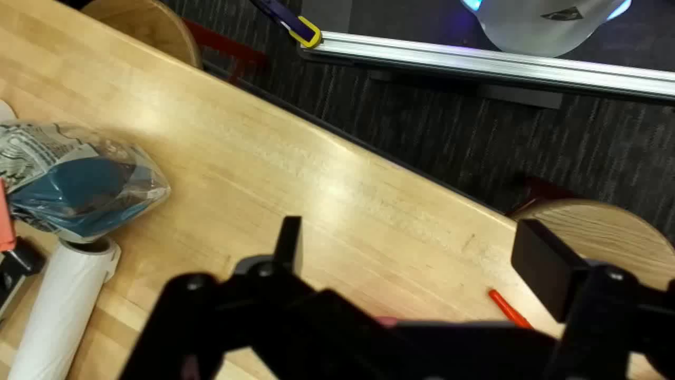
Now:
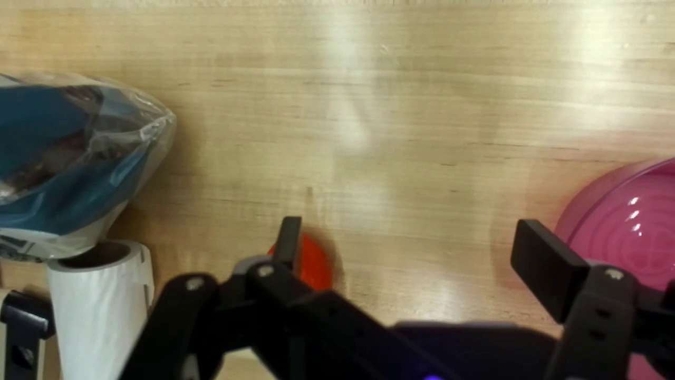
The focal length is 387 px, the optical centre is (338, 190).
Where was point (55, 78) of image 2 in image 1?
[115, 152]
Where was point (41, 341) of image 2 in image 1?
[23, 276]
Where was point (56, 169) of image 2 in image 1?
[98, 206]
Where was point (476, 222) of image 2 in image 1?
hidden
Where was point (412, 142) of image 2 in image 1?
hidden
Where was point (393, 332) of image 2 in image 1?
on the gripper
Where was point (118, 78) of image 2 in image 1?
[148, 147]
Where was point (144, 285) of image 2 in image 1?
[107, 271]
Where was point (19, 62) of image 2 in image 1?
[93, 110]
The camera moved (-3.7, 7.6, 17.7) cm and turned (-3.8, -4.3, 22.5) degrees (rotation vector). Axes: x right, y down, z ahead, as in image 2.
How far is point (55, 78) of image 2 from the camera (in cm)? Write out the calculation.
Match in image 1: (115, 152)
Lens distortion: small
With the camera's turn undone = (115, 152) rotated by (3.8, 4.3, -22.5) degrees = (149, 208)
Shift in y = 208 - 78 = 130 px
Pixels from centre = 208 - 190 = 18 px
Depth = (focal length * move down - pixels from centre * move ahead) / shift = (387 * 7.6 - 18 * 17.7) / 130 = (2941.2 - 318.6) / 130 = 2622.6 / 130 = 20.2 cm
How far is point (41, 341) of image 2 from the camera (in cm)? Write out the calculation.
Match in image 1: (23, 276)
Lens distortion: small
With the camera's turn undone = (23, 276) rotated by (3.8, 4.3, -22.5) degrees = (121, 346)
Shift in x = 121 - 41 = 80 px
Pixels from centre = 121 - 338 = -217 px
Depth = (focal length * move right - pixels from centre * move ahead) / shift = (387 * (-3.7) - (-217) * 17.7) / 80 = (-1431.9 - (-3840.9)) / 80 = 2409 / 80 = 30.1 cm
